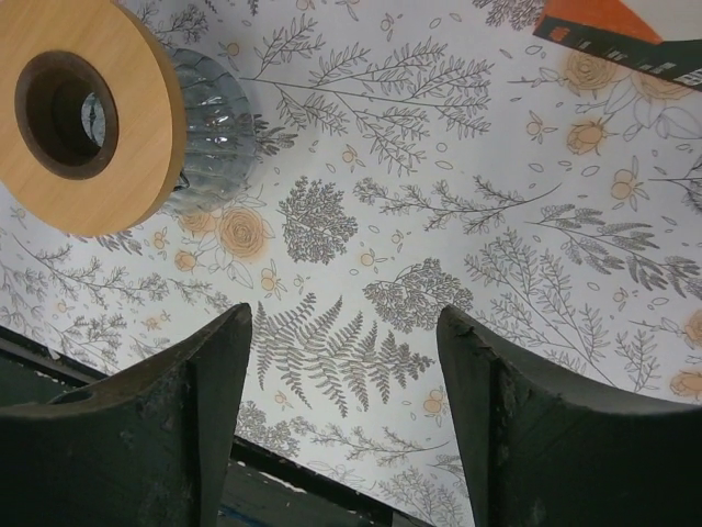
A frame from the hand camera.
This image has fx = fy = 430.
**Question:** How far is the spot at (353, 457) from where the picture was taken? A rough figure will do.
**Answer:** about 35 cm

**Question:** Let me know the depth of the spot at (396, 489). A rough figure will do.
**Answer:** about 35 cm

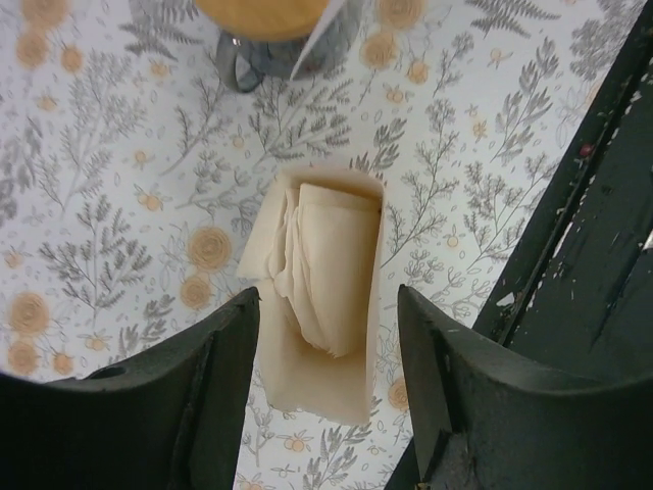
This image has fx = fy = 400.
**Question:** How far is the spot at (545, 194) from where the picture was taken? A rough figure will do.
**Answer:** about 33 cm

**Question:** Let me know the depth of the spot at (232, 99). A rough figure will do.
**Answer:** about 34 cm

